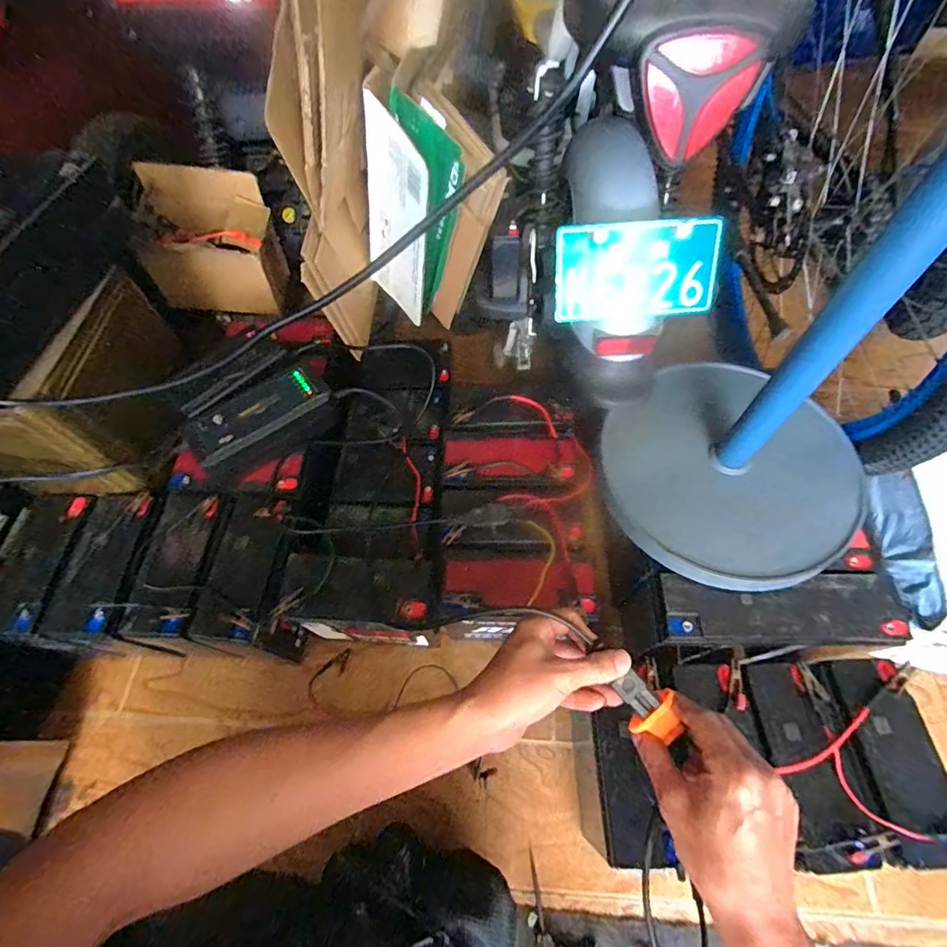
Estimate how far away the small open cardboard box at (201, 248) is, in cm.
74.1
